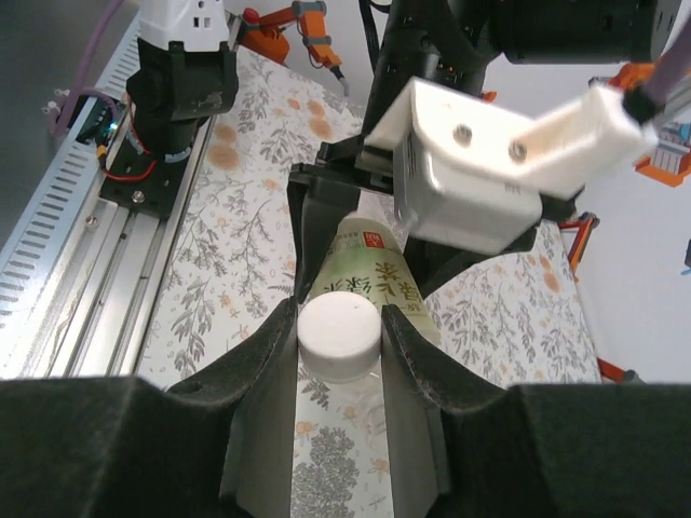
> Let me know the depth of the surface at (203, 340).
Approx. 41.7 centimetres.
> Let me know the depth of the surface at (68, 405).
Approx. 3.4 centimetres.
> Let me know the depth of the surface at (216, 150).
Approx. 53.5 centimetres.
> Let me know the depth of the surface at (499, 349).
Approx. 62.4 centimetres.
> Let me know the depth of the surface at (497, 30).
Approx. 19.4 centimetres.
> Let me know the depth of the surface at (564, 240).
Approx. 91.5 centimetres.
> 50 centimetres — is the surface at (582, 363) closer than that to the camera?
Nope.
